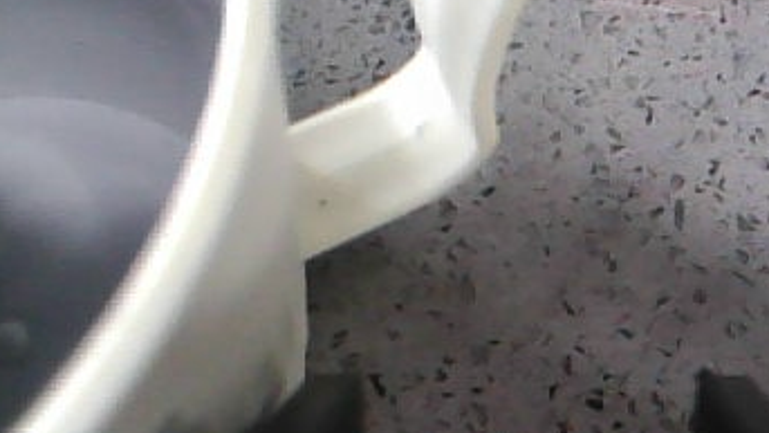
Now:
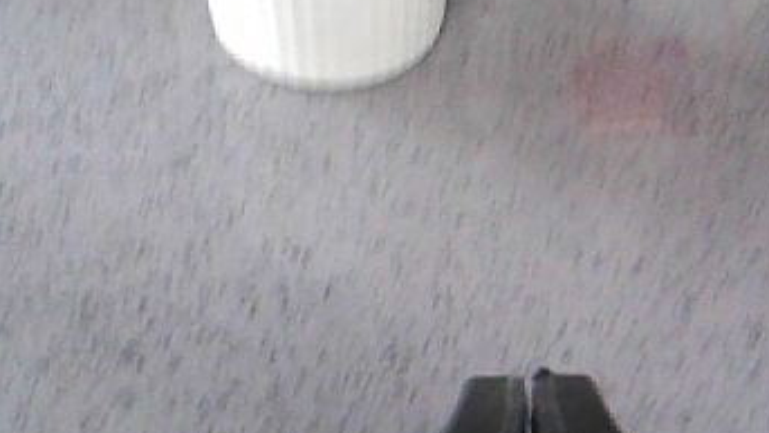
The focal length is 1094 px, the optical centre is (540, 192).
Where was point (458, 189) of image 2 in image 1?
out of view
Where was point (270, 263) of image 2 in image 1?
out of view
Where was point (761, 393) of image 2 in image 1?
out of view
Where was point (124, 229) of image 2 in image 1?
out of view
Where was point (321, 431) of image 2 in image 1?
out of view
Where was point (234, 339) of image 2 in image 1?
out of view
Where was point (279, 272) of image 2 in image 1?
out of view
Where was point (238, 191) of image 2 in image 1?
out of view
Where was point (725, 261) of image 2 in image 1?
out of view
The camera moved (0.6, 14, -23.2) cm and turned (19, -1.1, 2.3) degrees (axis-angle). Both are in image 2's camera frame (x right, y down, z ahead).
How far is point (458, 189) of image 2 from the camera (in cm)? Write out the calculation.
Same point in image 1: out of view, so can't triangulate
Depth by eye: about 30.1 cm
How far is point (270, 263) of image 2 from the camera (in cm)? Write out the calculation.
Same point in image 1: out of view, so can't triangulate
Depth by eye: about 27.9 cm
